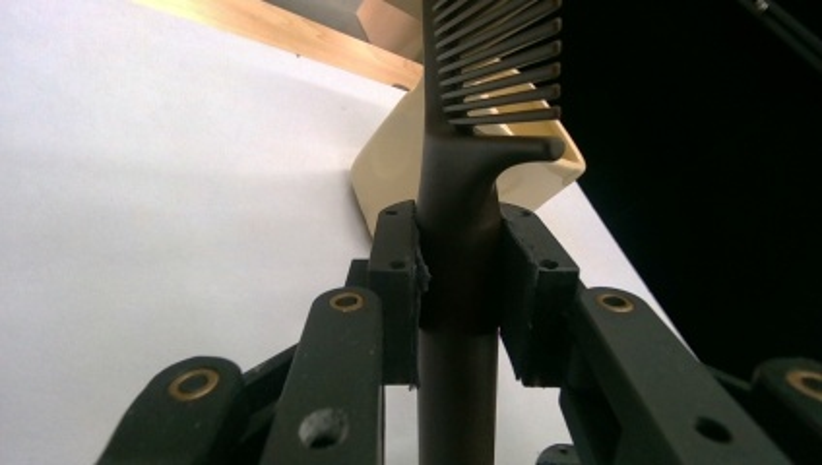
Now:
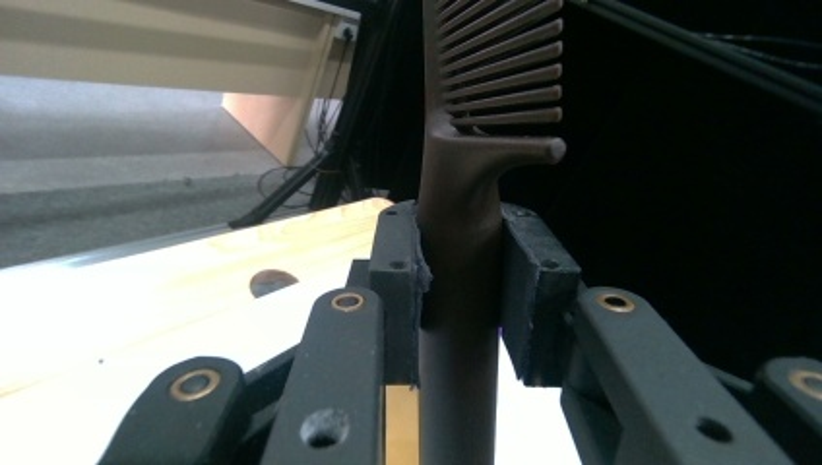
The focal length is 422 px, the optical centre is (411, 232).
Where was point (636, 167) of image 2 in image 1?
[736, 194]
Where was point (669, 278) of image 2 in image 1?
[720, 311]
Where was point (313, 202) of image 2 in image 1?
hidden
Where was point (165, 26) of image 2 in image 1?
out of view
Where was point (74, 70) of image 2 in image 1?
out of view
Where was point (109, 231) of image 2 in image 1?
hidden
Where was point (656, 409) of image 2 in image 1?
on the gripper
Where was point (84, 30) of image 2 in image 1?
out of view
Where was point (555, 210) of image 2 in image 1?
[634, 209]
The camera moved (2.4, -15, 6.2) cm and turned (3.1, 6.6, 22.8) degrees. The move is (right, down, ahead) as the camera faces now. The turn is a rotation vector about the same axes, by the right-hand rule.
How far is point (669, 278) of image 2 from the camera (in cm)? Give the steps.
Same point in image 1: (720, 311)
Lens distortion: small
Without the rotation = (720, 311) rotated by (-3.1, -6.6, -22.8) degrees = (663, 219)
Disparity in y = 219 - 278 = -59 px
Pixels from centre = 219 - 232 = -13 px
Depth = (focal length * move down - pixels from centre * move ahead) / disparity = (422 * (-15) - (-13) * 6.2) / (-59) = (-6330 - (-80.6)) / (-59) = -6249.4 / (-59) = 105.9 cm
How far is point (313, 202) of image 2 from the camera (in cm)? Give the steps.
Same point in image 1: hidden, so can't triangulate
Depth by eye ~ 164.2 cm
